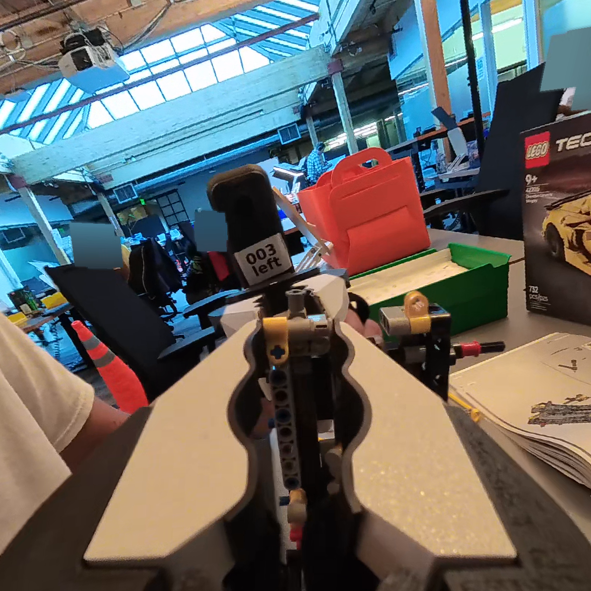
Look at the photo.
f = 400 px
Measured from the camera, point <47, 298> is 369.4 cm away.
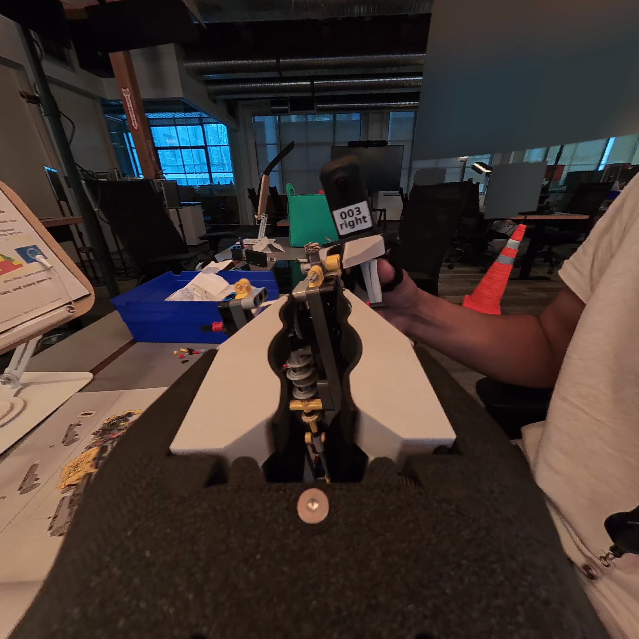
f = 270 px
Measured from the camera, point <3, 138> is 319.2 cm away.
